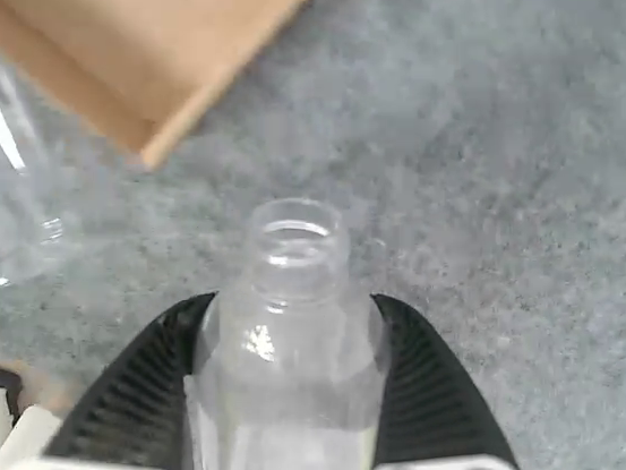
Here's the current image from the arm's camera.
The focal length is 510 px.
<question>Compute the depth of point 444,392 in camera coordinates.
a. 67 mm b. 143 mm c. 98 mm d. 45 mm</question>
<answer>c</answer>
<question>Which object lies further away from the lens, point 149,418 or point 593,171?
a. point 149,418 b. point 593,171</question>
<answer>b</answer>
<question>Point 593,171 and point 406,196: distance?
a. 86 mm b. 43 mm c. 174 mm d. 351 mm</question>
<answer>a</answer>
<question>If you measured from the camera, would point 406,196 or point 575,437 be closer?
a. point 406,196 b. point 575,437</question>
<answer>a</answer>
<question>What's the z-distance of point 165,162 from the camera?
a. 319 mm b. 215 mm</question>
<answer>b</answer>
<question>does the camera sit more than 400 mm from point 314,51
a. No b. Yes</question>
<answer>a</answer>
